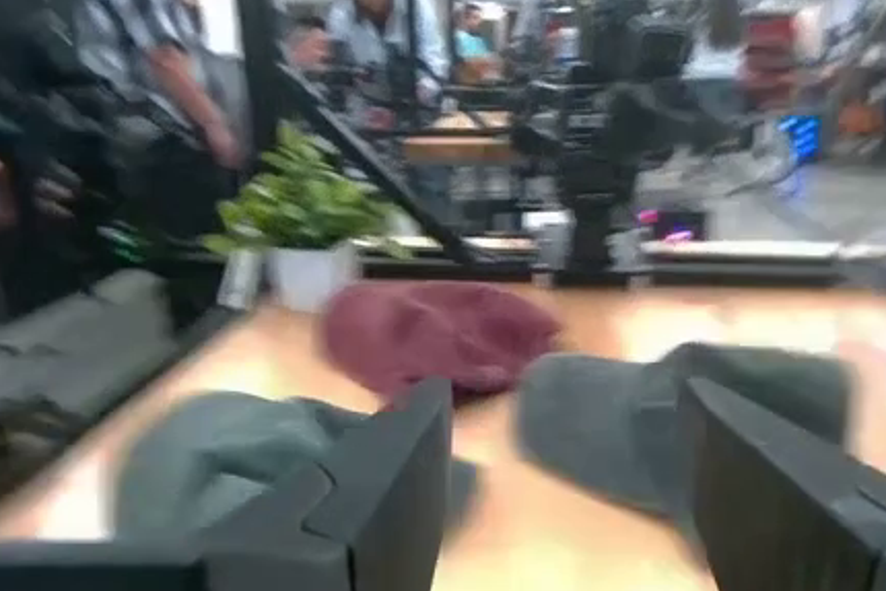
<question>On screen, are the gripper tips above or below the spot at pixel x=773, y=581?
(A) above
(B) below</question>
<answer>A</answer>
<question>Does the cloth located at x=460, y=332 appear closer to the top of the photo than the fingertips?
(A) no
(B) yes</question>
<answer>B</answer>
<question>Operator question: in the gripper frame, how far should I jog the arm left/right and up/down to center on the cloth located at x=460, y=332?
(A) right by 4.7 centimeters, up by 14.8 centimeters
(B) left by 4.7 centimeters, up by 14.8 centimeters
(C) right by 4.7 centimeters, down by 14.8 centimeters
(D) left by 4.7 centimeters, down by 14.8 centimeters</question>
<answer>D</answer>
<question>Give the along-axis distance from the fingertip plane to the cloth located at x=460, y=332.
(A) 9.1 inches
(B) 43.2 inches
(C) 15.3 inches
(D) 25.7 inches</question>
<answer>C</answer>
